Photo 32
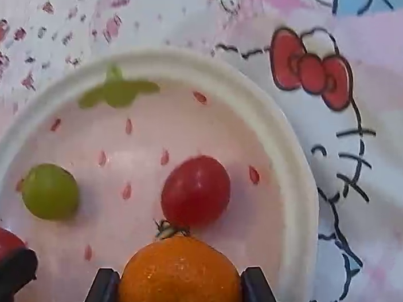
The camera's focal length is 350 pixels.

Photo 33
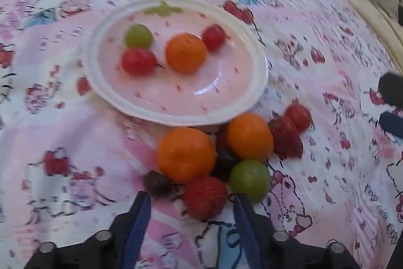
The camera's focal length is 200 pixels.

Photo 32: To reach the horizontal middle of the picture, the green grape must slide right.
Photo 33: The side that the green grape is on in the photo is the left.
